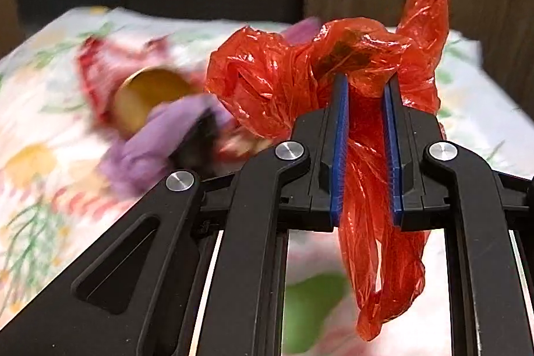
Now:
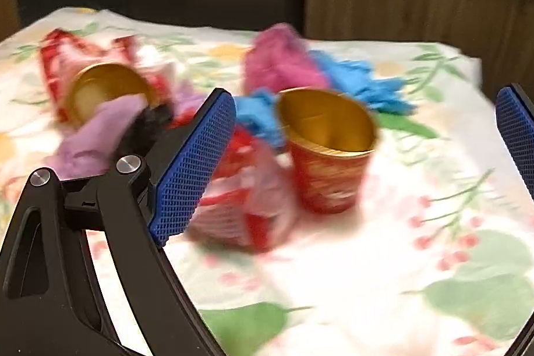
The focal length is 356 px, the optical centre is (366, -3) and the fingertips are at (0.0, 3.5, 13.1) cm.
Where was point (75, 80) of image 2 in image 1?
[121, 86]
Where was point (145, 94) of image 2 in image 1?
[202, 94]
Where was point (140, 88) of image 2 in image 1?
[187, 88]
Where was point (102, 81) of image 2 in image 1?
[138, 84]
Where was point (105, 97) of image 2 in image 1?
[144, 99]
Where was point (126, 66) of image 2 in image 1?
[167, 68]
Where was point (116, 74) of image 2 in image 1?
[157, 77]
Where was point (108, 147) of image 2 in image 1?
[170, 148]
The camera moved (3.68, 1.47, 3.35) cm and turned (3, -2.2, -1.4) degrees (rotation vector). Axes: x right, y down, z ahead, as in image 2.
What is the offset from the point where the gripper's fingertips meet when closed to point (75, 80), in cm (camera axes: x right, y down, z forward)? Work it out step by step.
Match in image 1: (121, 86)
Lens distortion: too large to triangulate
Depth: about 19.8 cm
Right of the camera: about -22.3 cm
Down from the camera: about 6.3 cm
From the fingertips = (right, down, depth) - fingertips = (-22.3, 6.3, 19.8) - (0.0, 3.5, 13.1) = (-22.3, 2.8, 6.7) cm
Between the fingers? no
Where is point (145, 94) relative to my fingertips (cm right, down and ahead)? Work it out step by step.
Match in image 1: (202, 94)
Lens distortion: too large to triangulate
Depth: about 24.3 cm
Right of the camera: about -18.1 cm
Down from the camera: about 7.9 cm
From the fingertips = (right, down, depth) - fingertips = (-18.1, 7.9, 24.3) - (0.0, 3.5, 13.1) = (-18.1, 4.4, 11.2) cm
Between the fingers? no
